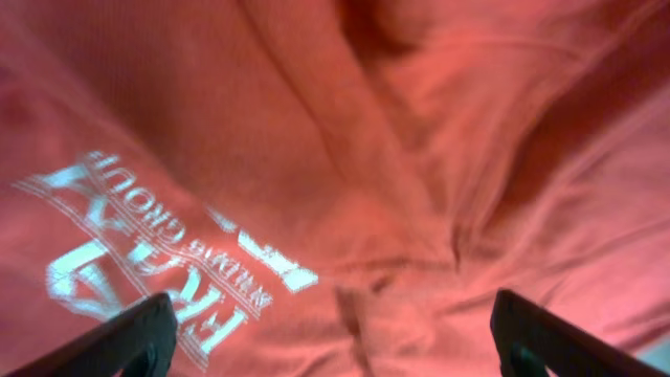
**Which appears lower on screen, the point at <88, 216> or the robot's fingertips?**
the robot's fingertips

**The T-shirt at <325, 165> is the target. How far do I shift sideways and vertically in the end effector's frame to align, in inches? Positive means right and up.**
-0.1, 0.8

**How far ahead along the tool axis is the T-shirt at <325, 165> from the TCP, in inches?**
2.2

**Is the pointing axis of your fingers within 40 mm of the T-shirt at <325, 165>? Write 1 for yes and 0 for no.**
1

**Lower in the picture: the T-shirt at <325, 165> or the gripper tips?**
the gripper tips

